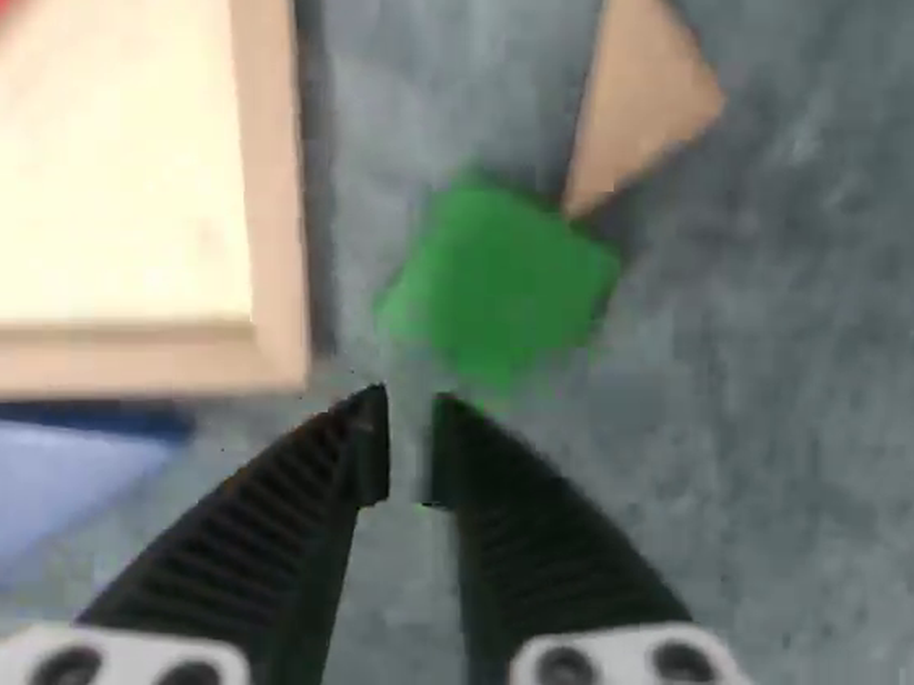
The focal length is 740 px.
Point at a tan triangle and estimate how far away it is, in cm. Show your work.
Location: (642, 86)
Edge pixels: (588, 75), (723, 104)
Span in pixels = sqrt((723 - 588)**2 + (104 - 75)**2) = 138 px
Physical span ~ 2.6 cm
Distance = focal length * physical span / span in pixels = 740 * 2.6 / 138 = 13.9 cm
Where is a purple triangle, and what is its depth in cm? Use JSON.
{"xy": [26, 474], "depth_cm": 14.6}
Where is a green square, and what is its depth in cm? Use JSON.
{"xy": [497, 284], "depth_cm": 13.7}
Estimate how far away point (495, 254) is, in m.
0.136
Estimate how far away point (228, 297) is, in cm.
14.6
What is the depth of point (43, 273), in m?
0.142
